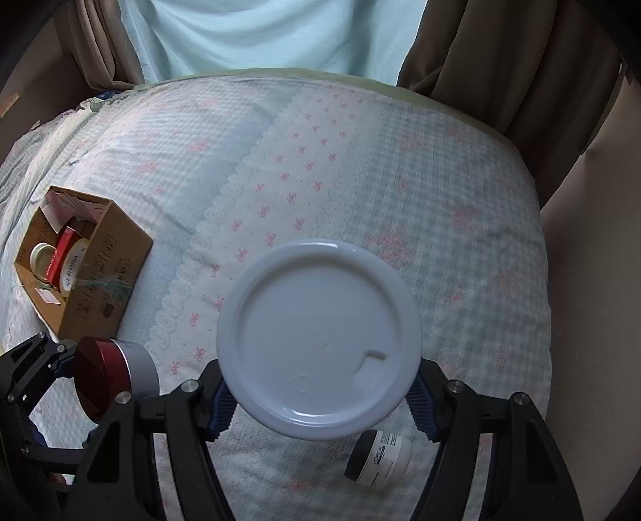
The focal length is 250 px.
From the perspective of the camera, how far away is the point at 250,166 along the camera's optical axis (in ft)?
1.05

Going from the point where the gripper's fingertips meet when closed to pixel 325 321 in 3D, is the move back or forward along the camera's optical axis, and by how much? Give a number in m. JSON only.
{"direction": "back", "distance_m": 0.058}

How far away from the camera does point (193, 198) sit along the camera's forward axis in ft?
0.99

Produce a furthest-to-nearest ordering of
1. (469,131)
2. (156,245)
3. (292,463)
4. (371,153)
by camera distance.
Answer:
1. (469,131)
2. (371,153)
3. (156,245)
4. (292,463)

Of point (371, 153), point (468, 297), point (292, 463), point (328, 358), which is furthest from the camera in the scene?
point (371, 153)

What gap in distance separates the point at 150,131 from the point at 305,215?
45.5 cm

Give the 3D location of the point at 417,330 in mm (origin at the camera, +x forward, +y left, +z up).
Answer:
(68, -28, -16)

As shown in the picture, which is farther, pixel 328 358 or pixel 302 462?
pixel 302 462

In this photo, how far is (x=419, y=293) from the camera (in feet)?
0.82

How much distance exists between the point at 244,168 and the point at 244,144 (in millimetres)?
62

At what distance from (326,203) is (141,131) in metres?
0.51

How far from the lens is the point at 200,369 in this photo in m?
0.23

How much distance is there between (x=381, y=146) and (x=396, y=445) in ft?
1.25

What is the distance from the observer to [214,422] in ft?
0.20

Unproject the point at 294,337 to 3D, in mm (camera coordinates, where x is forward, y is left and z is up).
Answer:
(71, 8, -19)

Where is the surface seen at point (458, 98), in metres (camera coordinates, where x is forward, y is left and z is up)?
(0.400, -0.323, 0.417)

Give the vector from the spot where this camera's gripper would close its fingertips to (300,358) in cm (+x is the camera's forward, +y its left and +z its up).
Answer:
(-6.0, 0.7, 1.2)

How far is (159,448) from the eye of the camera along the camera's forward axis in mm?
182

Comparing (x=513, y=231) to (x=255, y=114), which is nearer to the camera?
(x=513, y=231)

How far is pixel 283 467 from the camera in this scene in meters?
0.19

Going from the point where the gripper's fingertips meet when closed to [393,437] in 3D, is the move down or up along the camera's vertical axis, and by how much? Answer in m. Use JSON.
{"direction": "down", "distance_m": 0.102}

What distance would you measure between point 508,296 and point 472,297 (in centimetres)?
6.4

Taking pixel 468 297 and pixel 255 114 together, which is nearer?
pixel 468 297

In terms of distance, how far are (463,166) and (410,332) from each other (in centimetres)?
37.7

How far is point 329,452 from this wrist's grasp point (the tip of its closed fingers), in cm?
15.1

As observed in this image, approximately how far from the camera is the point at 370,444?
0.16 metres

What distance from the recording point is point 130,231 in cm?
23.2
